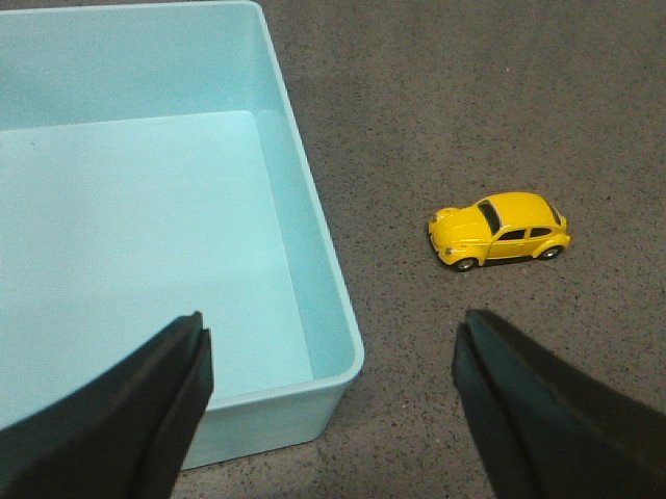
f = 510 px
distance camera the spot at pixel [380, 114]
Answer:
Approximately 48.5 centimeters
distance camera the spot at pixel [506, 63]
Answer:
Approximately 55.4 centimeters
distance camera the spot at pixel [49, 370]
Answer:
Approximately 30.5 centimeters
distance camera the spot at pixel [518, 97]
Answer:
Approximately 51.7 centimeters
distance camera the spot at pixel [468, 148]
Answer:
Approximately 46.4 centimeters
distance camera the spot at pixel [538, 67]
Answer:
Approximately 55.6 centimeters
